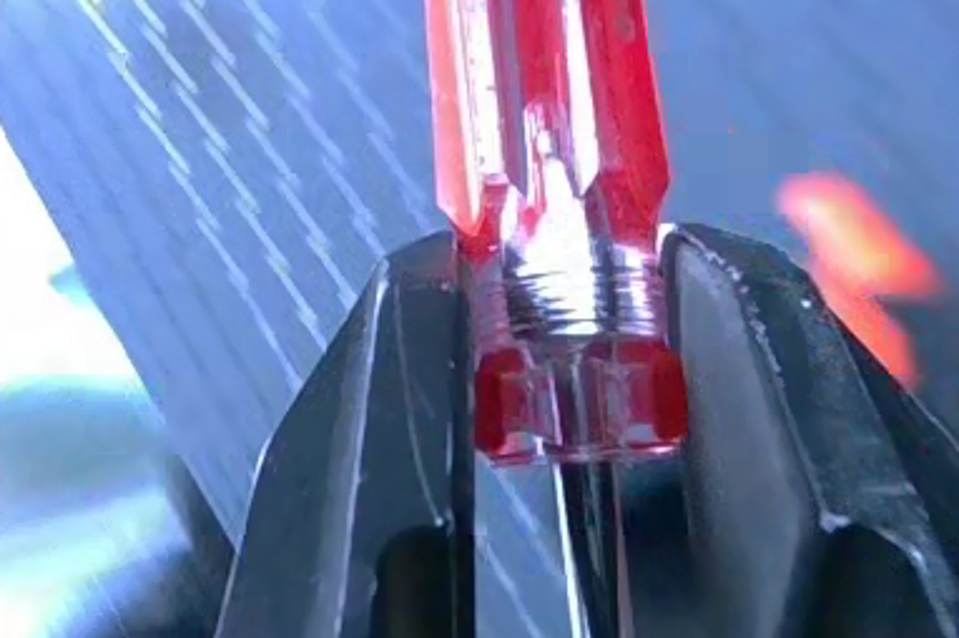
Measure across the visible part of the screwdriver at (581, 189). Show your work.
Physical size ~ 2.4 cm
Endpoints: (440, 201), (666, 183)
Size in the image = sqrt((666 - 440)**2 + (201 - 183)**2) = 227 px
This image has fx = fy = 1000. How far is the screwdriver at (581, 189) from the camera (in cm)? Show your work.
Distance from the camera = focal length * physical size / size in the image = 1000 * 2.4 / 227 = 10.6 cm
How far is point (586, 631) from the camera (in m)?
0.092
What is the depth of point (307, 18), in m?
0.301
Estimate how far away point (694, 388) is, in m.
0.085
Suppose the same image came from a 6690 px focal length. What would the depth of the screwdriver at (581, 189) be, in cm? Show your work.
Distance from the camera = focal length * physical size / size in the image = 6690 * 2.4 / 227 = 70.7 cm
